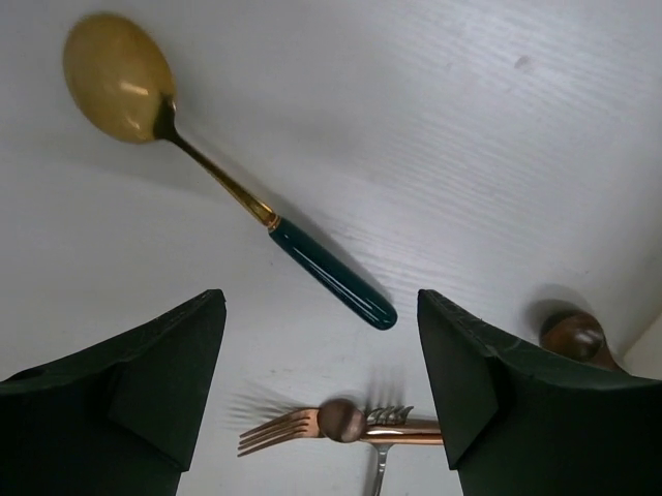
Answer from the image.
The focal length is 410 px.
Q1. Does pixel <200, 45> appear deeper in the image than pixel <97, 357>? True or false?
A1. true

Q2. Find the depth of pixel <592, 65>. I need it in mm.
A2. 160 millimeters

Q3. Range to pixel <270, 280> in mm?
A3. 201 millimeters

Q4. distance from camera to pixel <97, 243> in mm?
A4. 186 millimeters

Q5. What's the spatial distance between pixel <489, 197> and pixel <592, 65> in mm?
A5. 64 millimeters

Q6. Range to pixel <489, 197> in mm?
A6. 186 millimeters

Q7. What's the z-distance of pixel <180, 202> from the camera in mm?
A7. 178 millimeters

